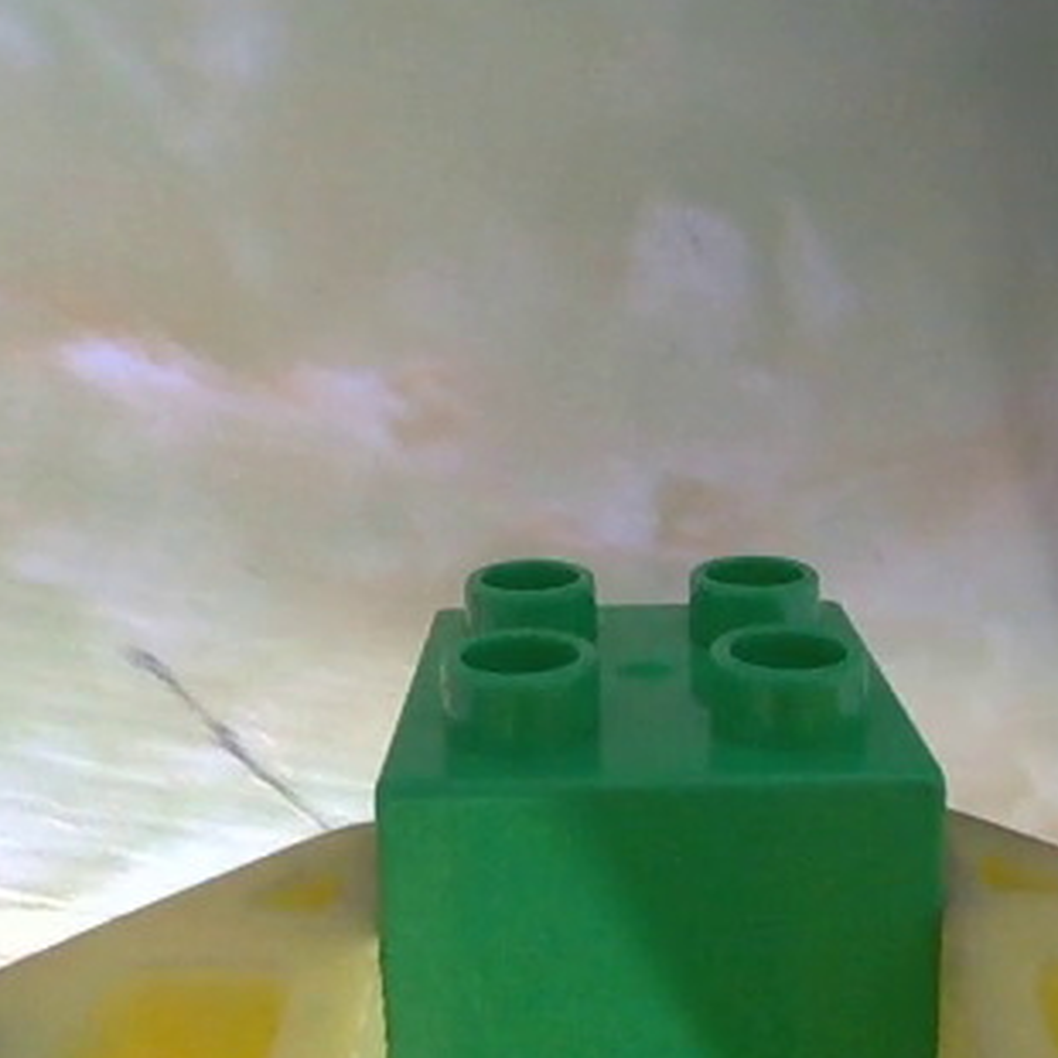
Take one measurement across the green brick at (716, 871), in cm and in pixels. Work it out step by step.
Real span ≈ 3.0 cm
Edges: (380, 871), (943, 871)
Span in the image = 943 − 380 = 563 px
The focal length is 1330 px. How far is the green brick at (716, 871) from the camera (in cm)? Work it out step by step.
Distance from the camera = focal length × real span / span in the image = 1330 × 3.0 / 563 = 7.1 cm
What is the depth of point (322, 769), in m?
0.142
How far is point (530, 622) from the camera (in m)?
0.093
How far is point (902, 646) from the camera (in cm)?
14.3
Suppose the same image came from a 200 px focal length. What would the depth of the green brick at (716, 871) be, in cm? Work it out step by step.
Distance from the camera = focal length × real span / span in the image = 200 × 3.0 / 563 = 1.1 cm
